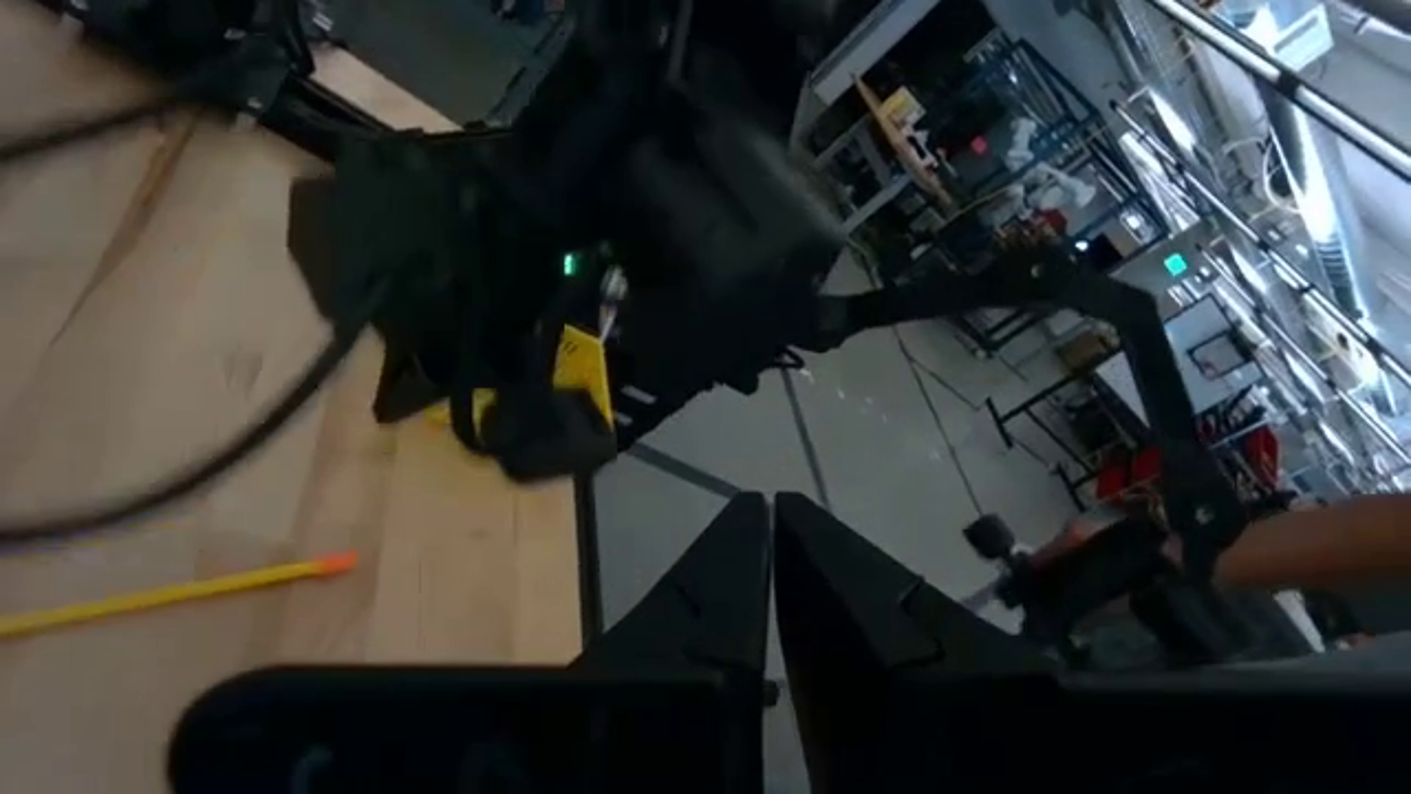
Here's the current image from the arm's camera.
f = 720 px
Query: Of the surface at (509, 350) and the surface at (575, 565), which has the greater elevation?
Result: surface at (509, 350)
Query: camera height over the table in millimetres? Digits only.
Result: 390
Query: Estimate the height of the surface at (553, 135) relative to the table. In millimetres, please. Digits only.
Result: 288
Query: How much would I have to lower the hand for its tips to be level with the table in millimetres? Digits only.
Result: 336
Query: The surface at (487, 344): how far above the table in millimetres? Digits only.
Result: 209
